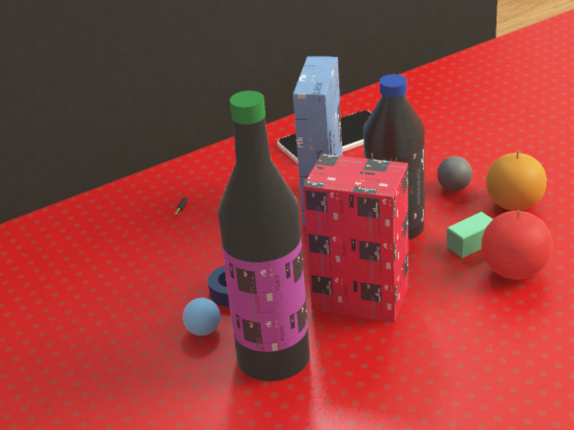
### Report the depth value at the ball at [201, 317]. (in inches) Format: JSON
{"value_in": 44.3}

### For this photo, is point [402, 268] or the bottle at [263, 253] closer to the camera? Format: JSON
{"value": "bottle at [263, 253]"}

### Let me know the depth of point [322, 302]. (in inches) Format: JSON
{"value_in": 45.7}

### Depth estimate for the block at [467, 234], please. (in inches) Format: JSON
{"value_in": 48.0}

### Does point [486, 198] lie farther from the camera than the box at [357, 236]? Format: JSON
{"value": true}

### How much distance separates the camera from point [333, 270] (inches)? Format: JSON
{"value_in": 44.5}

